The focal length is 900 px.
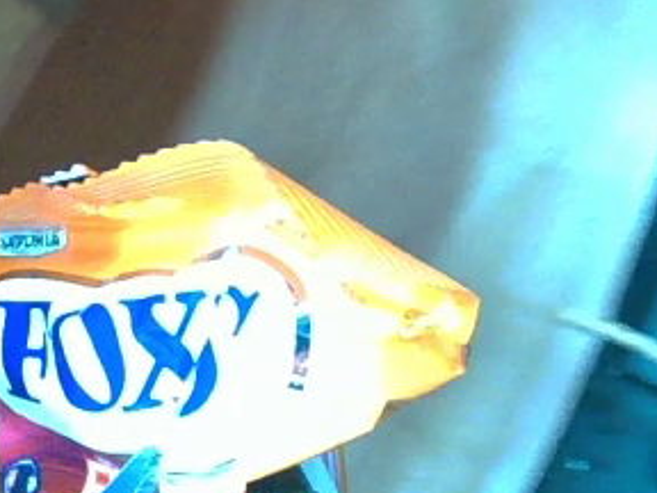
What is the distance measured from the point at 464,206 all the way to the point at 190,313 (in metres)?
0.219

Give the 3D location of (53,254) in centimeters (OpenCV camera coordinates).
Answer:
(-3.9, 0.1, 12.6)

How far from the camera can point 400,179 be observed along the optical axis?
0.336 metres

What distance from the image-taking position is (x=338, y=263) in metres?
0.123

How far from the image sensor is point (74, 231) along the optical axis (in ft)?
0.418

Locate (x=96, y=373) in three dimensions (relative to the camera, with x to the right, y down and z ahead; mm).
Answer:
(-32, 18, 122)

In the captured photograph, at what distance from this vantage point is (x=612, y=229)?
1.020ft

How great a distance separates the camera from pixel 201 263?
12.1 cm

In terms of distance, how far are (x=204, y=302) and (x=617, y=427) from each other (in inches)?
8.28

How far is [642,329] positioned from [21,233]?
9.02 inches

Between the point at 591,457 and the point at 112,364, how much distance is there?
21.0 centimetres

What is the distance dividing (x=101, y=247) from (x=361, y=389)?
0.042 metres

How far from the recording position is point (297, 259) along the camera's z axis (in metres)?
0.122

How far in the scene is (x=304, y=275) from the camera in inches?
4.76

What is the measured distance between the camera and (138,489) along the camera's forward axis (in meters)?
0.115

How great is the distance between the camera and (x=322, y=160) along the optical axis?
345mm

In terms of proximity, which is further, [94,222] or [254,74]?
[254,74]

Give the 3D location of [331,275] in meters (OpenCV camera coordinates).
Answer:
(0.000, 0.004, 0.122)

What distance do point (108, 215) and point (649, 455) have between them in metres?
0.218
